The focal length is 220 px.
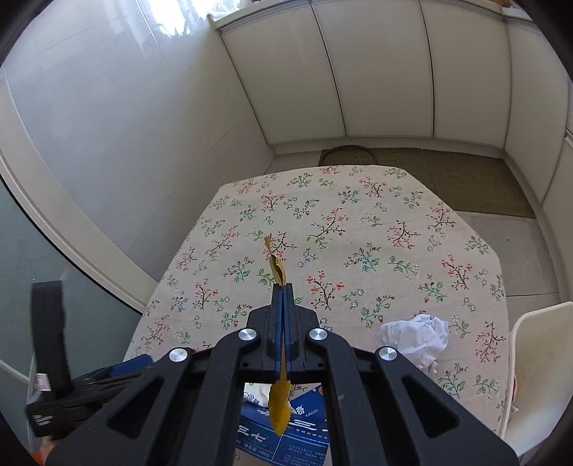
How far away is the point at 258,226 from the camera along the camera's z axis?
0.41m

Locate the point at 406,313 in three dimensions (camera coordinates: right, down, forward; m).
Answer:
(0.157, 0.097, 0.236)

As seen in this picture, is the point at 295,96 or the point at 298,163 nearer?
the point at 295,96

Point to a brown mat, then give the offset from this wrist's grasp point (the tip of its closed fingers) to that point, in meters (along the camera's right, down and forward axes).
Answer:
[448, 179], offset (0.652, -0.263, 0.537)

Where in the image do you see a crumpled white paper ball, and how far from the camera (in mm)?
[415,341], 165 mm

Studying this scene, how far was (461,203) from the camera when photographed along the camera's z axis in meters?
0.59

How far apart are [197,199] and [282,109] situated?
563 millimetres

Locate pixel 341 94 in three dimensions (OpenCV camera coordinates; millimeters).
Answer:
(239, -577, 736)

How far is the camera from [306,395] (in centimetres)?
19.9

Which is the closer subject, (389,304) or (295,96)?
(389,304)

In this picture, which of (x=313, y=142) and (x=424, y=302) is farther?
(x=313, y=142)

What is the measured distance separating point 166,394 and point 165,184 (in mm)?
628

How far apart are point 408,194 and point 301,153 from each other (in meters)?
0.81

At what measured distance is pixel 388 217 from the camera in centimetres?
33.7

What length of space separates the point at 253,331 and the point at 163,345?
338 mm

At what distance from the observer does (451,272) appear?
9.57 inches

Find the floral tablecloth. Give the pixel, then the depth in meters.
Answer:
(358, 222), 0.346 meters

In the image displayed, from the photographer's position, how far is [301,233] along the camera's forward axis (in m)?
0.37

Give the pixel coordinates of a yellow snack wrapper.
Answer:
(276, 267)

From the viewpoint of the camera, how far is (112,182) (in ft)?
1.33

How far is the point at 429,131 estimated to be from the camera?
27.89 inches
